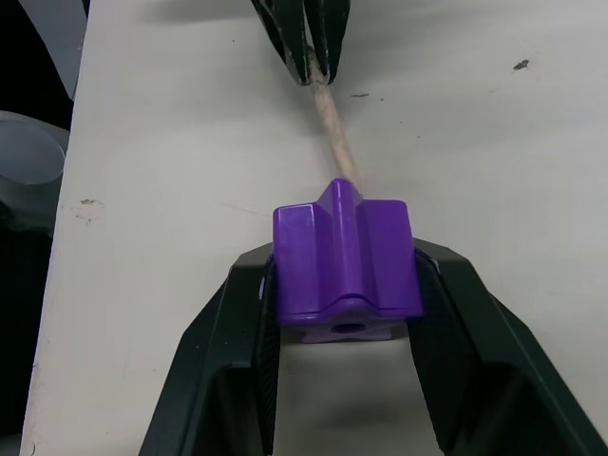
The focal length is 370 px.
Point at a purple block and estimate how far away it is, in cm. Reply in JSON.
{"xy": [345, 263], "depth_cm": 7.3}
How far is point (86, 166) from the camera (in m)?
0.117
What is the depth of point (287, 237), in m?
0.083
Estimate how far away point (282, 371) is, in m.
0.094
